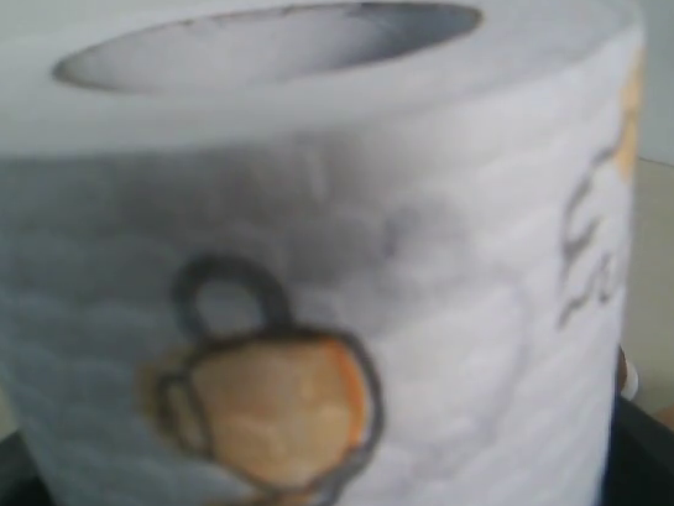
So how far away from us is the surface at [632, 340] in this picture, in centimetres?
Estimated at 38.0 centimetres.
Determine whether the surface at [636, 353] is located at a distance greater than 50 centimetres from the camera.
Nope
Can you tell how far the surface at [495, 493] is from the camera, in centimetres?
6.4 centimetres, roughly.
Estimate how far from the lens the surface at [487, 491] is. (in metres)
About 0.064 metres.
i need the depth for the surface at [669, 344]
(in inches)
It's roughly 14.6 inches from the lens.
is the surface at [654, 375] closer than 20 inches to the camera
Yep
